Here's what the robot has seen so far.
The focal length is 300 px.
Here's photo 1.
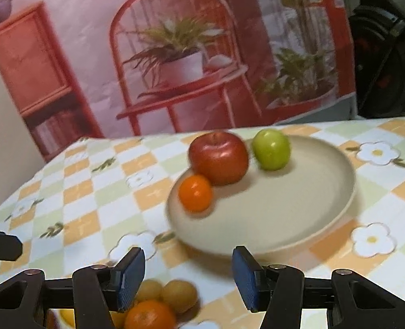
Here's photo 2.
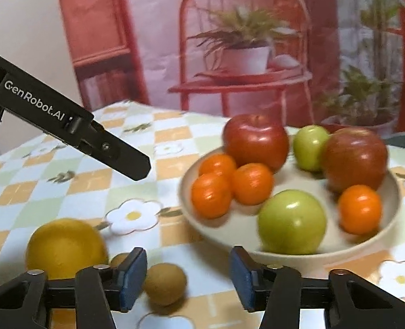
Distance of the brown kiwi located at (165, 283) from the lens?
6.8 in
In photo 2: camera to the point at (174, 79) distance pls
34.7 in
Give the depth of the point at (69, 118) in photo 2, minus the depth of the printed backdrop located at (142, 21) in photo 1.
-26.7 in
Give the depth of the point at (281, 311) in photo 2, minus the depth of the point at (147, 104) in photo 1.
-33.9 in
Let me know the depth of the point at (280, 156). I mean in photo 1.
12.9 in
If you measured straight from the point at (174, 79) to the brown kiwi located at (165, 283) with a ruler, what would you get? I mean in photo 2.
30.8 in
